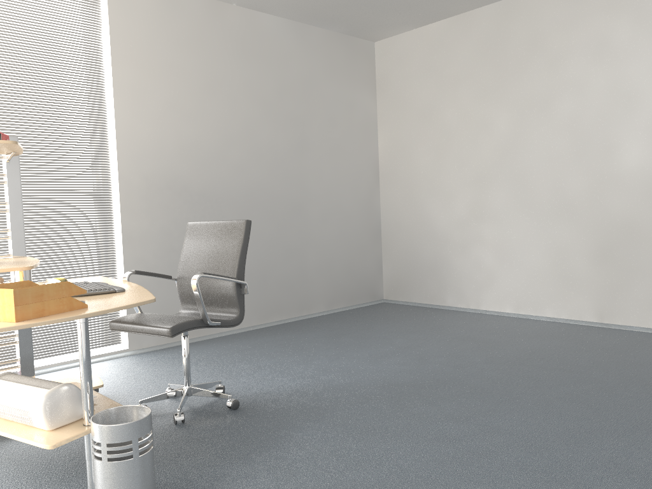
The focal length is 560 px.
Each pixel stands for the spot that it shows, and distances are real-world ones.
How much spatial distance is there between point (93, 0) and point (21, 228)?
2.14 meters

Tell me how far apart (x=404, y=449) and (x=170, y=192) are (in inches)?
121

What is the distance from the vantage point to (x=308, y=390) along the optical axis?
3.41 metres

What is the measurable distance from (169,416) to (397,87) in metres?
4.49

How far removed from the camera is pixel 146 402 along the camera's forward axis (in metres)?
3.11

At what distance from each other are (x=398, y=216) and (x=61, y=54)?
146 inches

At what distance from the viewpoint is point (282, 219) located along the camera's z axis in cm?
556

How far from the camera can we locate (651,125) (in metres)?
4.46

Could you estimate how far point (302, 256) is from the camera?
5744 millimetres

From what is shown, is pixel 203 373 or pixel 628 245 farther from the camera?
pixel 628 245

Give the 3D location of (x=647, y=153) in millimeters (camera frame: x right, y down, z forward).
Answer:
(2558, -722, 4496)

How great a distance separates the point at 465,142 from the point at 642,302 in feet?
7.18

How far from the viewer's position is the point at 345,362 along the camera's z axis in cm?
401

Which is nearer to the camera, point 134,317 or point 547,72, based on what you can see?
point 134,317

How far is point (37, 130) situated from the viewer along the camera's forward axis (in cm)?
408

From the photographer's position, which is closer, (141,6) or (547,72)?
(141,6)

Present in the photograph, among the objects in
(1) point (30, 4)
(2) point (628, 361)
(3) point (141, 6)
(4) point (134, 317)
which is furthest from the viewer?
(3) point (141, 6)

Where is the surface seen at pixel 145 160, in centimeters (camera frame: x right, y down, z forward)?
(-146, -68, 458)

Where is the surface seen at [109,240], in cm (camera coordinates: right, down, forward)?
(-171, -3, 445)

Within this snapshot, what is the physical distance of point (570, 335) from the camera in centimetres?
456

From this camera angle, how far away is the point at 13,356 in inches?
157

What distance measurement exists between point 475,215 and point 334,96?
194 centimetres

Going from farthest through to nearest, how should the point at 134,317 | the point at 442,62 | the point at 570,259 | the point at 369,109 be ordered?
the point at 369,109, the point at 442,62, the point at 570,259, the point at 134,317
